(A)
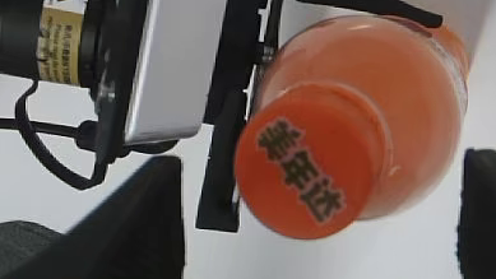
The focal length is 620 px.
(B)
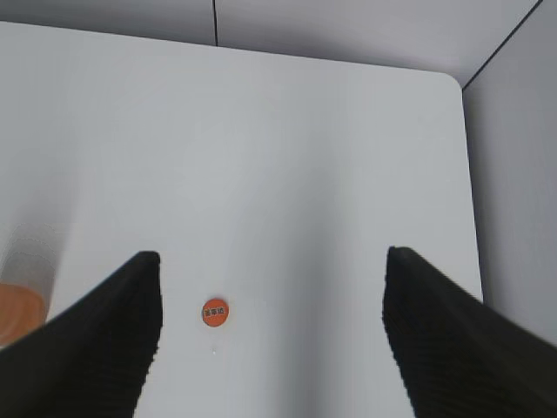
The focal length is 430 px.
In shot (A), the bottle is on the right.
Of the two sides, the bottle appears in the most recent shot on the left.
